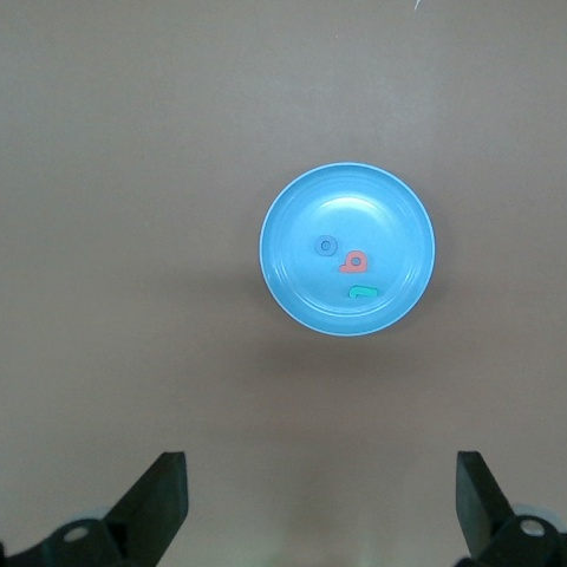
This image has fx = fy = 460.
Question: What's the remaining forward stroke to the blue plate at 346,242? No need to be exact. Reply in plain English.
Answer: The gripper's remaining advance to be level with the blue plate at 346,242 is 38 centimetres.

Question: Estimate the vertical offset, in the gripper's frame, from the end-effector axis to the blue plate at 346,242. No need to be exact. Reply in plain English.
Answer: The TCP, moving up or down in gripper coordinates to center on the blue plate at 346,242, needs to go 8 centimetres up.

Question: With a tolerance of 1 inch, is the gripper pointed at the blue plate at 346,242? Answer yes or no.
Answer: No

